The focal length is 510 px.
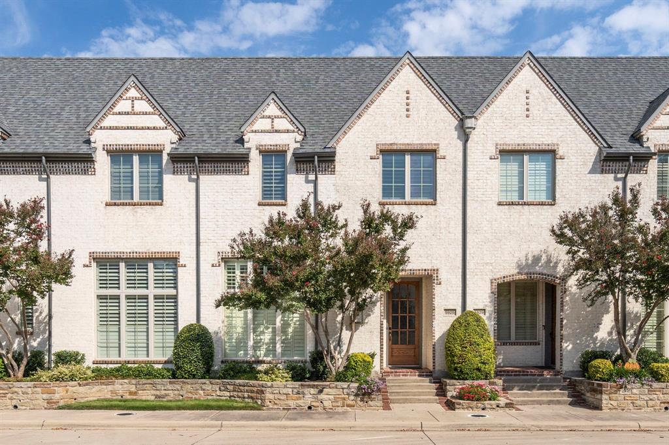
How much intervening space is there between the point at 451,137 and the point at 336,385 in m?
7.92

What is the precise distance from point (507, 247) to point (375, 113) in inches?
222

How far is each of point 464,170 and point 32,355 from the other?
45.4 feet

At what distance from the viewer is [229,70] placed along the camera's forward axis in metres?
19.1

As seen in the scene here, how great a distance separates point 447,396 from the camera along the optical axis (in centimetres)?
1379

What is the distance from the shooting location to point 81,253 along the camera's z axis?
15.3 metres

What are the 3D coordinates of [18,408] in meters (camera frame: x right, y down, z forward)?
(-8.19, 4.84, 13.27)

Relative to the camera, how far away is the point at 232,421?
11.8 metres

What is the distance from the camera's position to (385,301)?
623 inches

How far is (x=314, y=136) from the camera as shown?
1600 centimetres

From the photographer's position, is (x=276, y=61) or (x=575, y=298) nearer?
(x=575, y=298)

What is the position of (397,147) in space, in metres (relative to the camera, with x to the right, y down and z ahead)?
(1.89, -2.26, 15.35)

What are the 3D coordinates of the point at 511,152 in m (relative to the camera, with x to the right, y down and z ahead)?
(5.37, -2.13, 15.49)

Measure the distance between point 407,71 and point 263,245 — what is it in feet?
22.9

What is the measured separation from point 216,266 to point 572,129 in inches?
450

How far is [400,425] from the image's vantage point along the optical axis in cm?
1170

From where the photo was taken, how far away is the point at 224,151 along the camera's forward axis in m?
15.4

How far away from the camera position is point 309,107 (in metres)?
17.2

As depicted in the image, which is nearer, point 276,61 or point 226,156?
point 226,156

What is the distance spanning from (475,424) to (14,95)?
1798 cm

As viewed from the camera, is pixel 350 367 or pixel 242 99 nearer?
pixel 350 367
